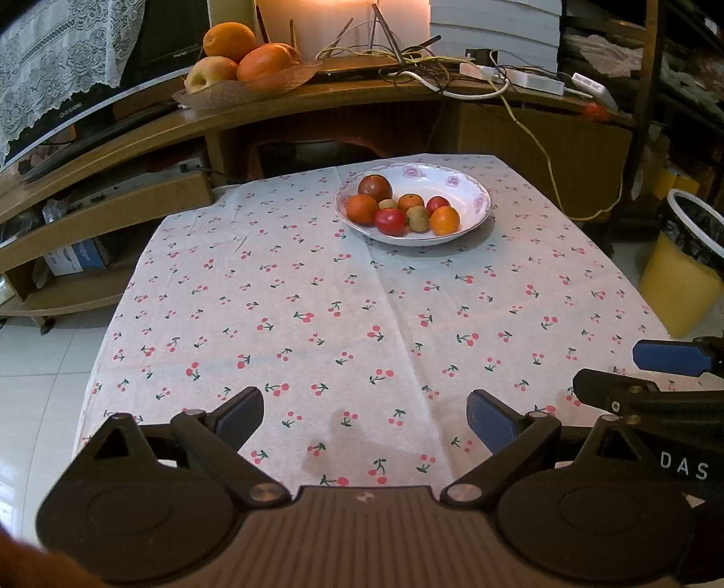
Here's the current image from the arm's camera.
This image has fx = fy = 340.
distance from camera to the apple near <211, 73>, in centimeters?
Looks like 35.0 centimeters.

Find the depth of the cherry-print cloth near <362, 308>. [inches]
11.8 inches.

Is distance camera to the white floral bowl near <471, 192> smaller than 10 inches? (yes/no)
no

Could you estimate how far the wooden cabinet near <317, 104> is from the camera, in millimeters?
Maybe 422 millimeters.

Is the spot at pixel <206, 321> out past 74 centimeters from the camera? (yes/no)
no

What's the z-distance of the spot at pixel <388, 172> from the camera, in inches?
16.8 inches, roughly.

